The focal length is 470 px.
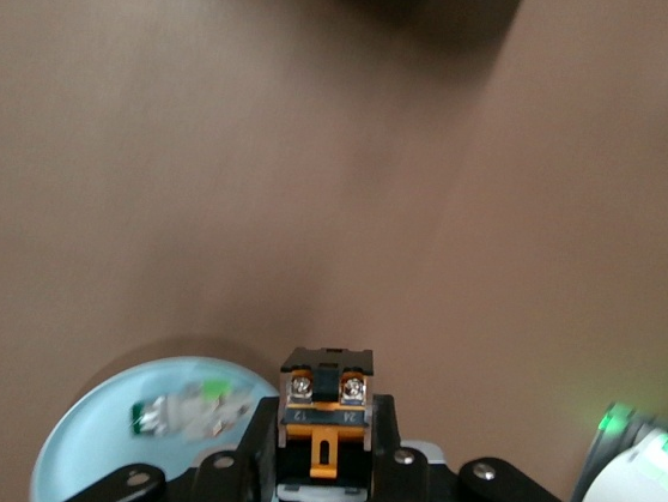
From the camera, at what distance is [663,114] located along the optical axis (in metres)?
0.454

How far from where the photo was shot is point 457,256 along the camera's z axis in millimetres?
412

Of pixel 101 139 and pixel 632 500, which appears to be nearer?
pixel 101 139

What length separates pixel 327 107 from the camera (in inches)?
14.02

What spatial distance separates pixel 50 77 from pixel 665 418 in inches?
27.46

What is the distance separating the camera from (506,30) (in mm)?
388

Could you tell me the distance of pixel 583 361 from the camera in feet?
1.572

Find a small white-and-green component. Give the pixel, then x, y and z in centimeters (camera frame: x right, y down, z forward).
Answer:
(184, 411), at (-10.5, 11.3, 33.3)

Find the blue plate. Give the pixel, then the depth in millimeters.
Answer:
[89,434], 343 millimeters

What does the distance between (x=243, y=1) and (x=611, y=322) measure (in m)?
0.467

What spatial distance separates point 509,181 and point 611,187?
124 millimetres

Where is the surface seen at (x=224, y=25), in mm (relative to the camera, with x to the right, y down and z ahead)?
(-77, -158, 326)

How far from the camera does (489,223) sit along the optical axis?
16.36 inches

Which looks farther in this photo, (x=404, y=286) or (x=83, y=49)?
(x=404, y=286)

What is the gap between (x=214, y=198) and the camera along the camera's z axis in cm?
34.4

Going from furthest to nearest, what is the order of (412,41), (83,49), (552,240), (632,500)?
(632,500)
(552,240)
(412,41)
(83,49)

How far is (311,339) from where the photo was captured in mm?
385

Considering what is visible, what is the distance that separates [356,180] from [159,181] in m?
0.147

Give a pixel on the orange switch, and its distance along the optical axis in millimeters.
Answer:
(326, 406), 145 millimeters

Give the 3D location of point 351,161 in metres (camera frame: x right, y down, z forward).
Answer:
(0.014, -0.071, 0.369)
